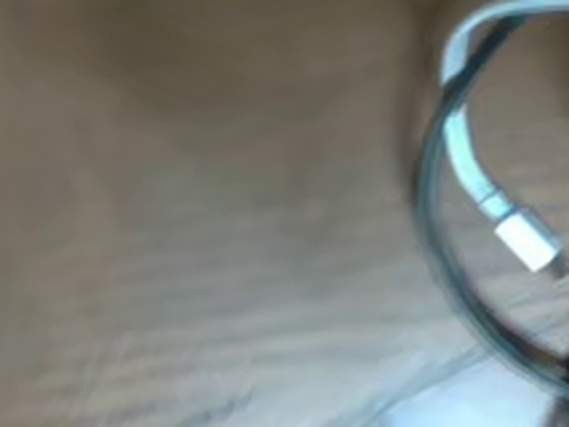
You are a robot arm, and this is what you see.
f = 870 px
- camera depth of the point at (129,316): 26.2 centimeters
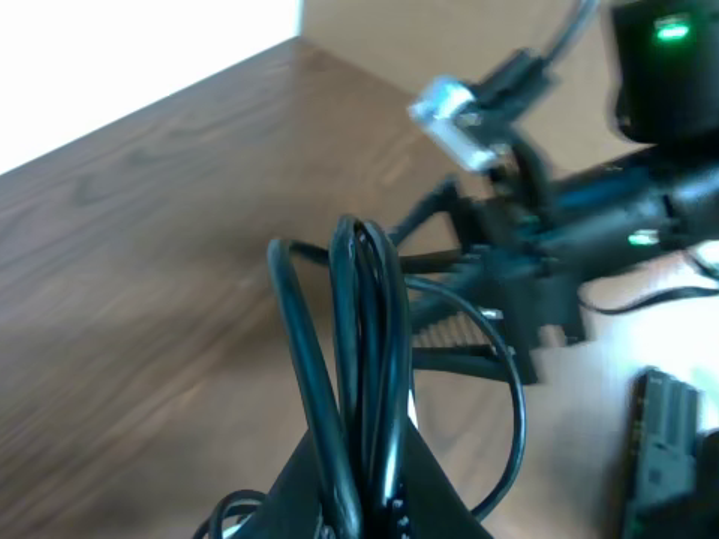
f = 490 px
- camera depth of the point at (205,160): 64.2 centimeters
